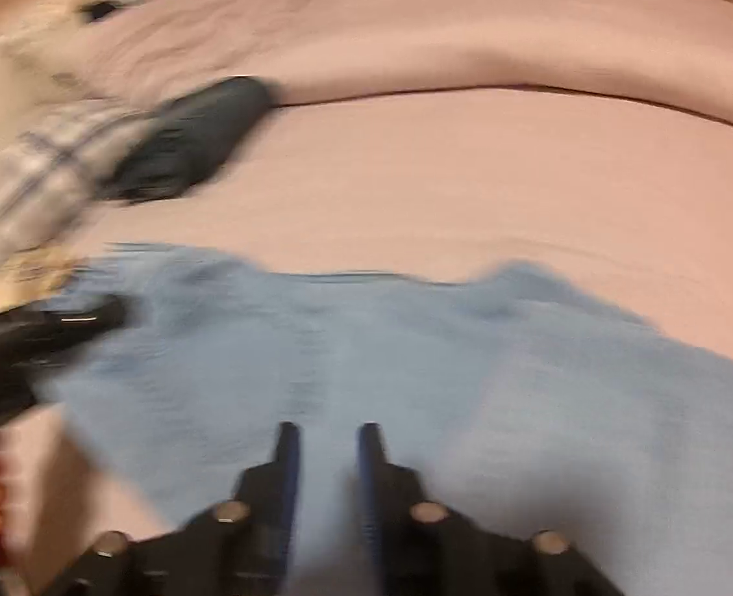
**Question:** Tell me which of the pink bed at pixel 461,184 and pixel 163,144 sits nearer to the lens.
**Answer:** The pink bed at pixel 461,184

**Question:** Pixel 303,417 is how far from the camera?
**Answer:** About 19.7 cm

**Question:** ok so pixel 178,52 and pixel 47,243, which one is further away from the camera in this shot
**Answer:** Pixel 178,52

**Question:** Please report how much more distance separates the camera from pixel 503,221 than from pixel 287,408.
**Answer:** About 6.5 cm

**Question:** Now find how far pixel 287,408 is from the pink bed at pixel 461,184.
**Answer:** About 21.7 cm

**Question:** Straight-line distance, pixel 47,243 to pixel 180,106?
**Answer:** About 29.4 cm

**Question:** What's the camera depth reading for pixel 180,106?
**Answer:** About 48.0 cm

